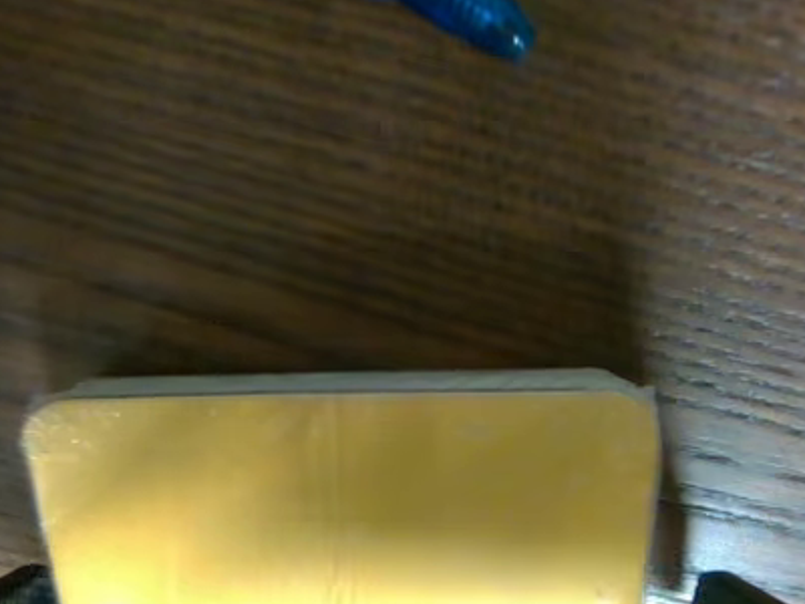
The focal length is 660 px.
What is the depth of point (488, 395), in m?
0.081
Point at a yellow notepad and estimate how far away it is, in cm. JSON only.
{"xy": [351, 542], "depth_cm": 8.5}
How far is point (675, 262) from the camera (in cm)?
8.8
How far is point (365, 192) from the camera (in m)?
0.086
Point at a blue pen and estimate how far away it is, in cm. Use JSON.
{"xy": [502, 35], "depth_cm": 7.5}
